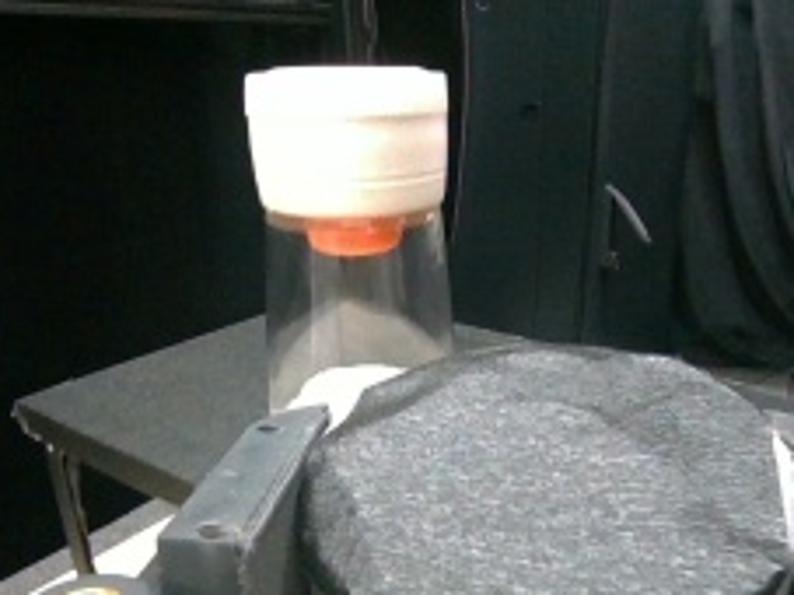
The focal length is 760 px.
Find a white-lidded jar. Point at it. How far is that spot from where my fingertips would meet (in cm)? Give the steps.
Where the fingertips would meet: pixel (530, 453), depth ≈ 11.2 cm
White-lidded jar: pixel (344, 120), depth ≈ 19.5 cm
Forward = object depth − fingertip depth = 19.5 − 11.2 = 8.3 cm
Right of the fingertips ≈ -4.1 cm
Down from the fingertips ≈ -8.0 cm
Distance = √(forward² + right² + down²) = √(8.3² + (-4.1)² + (-8.0)²) = 12.2 cm
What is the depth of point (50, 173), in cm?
116.2
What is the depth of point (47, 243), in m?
1.186
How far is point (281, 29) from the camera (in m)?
1.490
